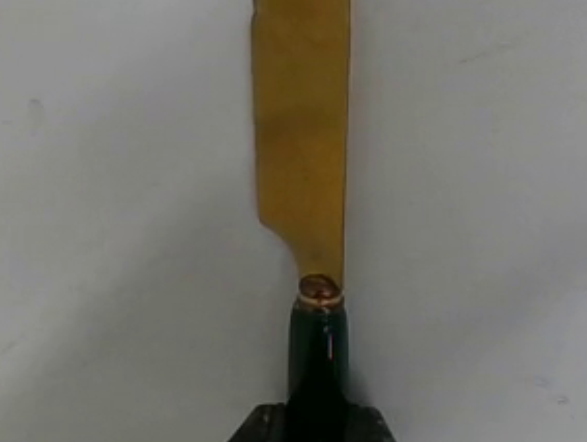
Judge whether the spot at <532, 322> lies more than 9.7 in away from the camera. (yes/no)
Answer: No.
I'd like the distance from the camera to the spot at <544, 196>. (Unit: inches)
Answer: 4.9 in.
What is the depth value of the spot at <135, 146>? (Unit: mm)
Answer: 140 mm.
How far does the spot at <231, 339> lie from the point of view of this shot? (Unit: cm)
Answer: 14.9 cm.
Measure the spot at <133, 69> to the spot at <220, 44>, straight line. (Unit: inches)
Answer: 0.6 in.
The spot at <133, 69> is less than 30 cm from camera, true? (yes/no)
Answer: Yes.
